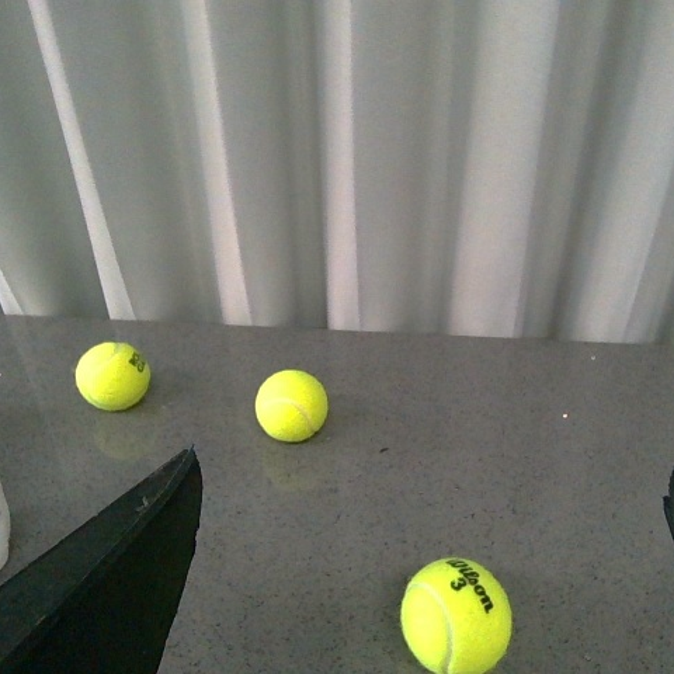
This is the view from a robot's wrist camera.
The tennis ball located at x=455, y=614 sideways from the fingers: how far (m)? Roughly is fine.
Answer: right by 0.04 meters
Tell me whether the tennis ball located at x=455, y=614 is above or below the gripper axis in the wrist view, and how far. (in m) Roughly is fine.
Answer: down by 0.22 meters
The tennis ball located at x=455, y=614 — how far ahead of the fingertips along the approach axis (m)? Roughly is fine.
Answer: 0.12 meters
